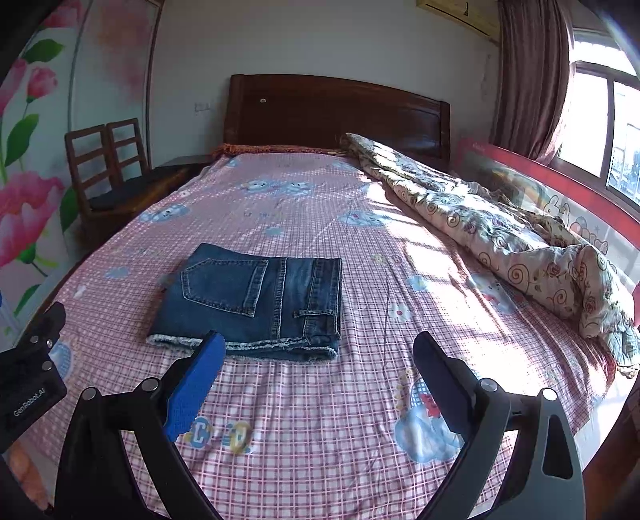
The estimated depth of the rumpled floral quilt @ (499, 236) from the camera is 559 mm.
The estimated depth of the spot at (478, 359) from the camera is 324 mm.
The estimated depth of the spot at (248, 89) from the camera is 1436 mm.
